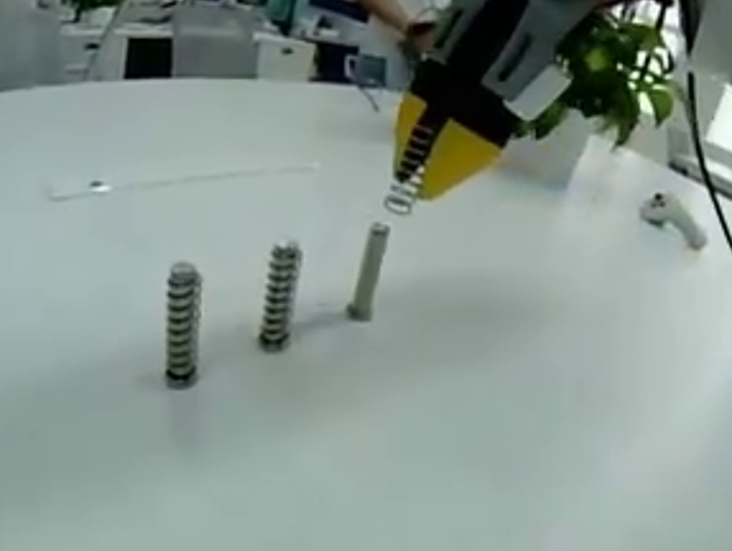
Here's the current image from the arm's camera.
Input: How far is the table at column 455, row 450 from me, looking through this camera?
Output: The table at column 455, row 450 has a depth from the camera of 9.4in.
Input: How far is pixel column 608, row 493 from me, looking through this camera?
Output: Pixel column 608, row 493 has a depth from the camera of 8.9in.
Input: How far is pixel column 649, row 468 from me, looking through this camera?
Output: Pixel column 649, row 468 has a depth from the camera of 9.7in.
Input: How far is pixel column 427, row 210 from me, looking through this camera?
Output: Pixel column 427, row 210 has a depth from the camera of 21.6in.
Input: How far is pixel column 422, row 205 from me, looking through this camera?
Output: Pixel column 422, row 205 has a depth from the camera of 21.8in.
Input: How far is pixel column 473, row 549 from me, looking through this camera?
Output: Pixel column 473, row 549 has a depth from the camera of 7.3in.
